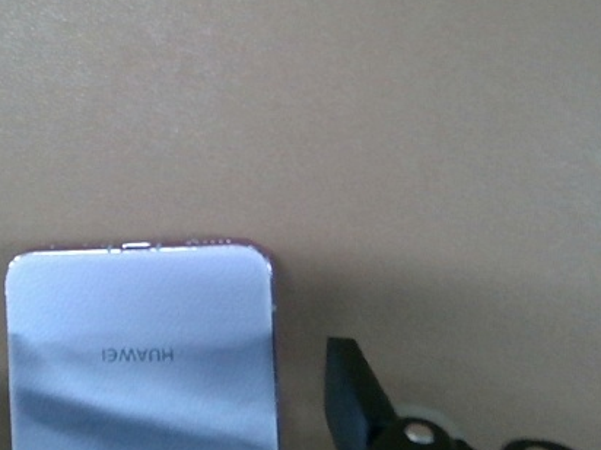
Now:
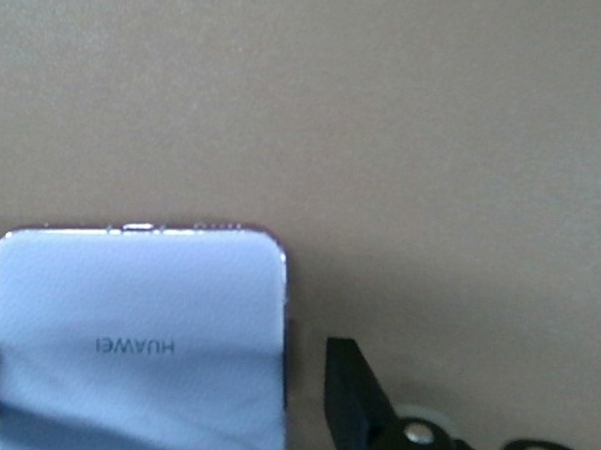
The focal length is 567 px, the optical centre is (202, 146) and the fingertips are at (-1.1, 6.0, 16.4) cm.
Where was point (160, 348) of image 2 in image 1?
[161, 356]
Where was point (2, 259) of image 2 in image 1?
[12, 281]
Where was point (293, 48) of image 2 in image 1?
[262, 68]
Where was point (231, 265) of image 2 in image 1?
[222, 278]
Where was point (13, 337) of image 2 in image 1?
[26, 350]
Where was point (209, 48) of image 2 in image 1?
[184, 75]
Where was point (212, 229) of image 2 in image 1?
[204, 245]
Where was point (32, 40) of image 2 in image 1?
[23, 82]
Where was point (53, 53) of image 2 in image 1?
[42, 92]
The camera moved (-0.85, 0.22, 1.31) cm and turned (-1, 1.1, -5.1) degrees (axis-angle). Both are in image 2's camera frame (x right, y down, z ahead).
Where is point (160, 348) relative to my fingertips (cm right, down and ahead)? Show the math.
In image 1: (161, 356)
Lens distortion: small
Without the rotation = (161, 356) rotated by (1, -1.1, 5.1) degrees = (132, 340)
Shift in x = 132 - 160 = -28 px
Pixels from centre = 132 - 202 = -70 px
Depth = (focal length * move right - pixels from centre * move ahead) / shift = (567 * (-0.85) - (-70) * 1.31) / (-28) = (-481.95 - (-91.7)) / (-28) = -390.25 / (-28) = 13.9 cm
Right of the camera = (x - centre x) * depth / focal length = (160 - 202) * 13.9 / 567 = -1.0 cm
Down from the camera = (y - centre y) * depth / focal length = (348 - 146) * 13.9 / 567 = 5.0 cm
Offset = (right, down, depth) - fingertips = (-1.0, 5.0, 13.9) - (-1.1, 6.0, 16.4) = (0.1, -1.0, -2.5) cm
Would the fingertips close on that exact spot? maybe
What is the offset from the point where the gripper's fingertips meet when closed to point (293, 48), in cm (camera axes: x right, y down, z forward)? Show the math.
In image 1: (262, 68)
Lens distortion: small
Without the rotation = (262, 68) rotated by (1, -1.1, 5.1) degrees = (258, 63)
Shift in x = 258 - 293 = -35 px
Pixels from centre = 258 - 202 = 56 px
Depth = (focal length * move right - pixels from centre * move ahead) / shift = (567 * (-0.85) - 56 * 1.31) / (-35) = (-481.95 - 73.36) / (-35) = -555.31 / (-35) = 15.9 cm
Right of the camera = (x - centre x) * depth / focal length = (293 - 202) * 15.9 / 567 = 2.6 cm
Down from the camera = (y - centre y) * depth / focal length = (48 - 146) * 15.9 / 567 = -2.7 cm
Offset = (right, down, depth) - fingertips = (2.6, -2.7, 15.9) - (-1.1, 6.0, 16.4) = (3.7, -8.7, -0.5) cm
Would the fingertips close on that exact spot? no
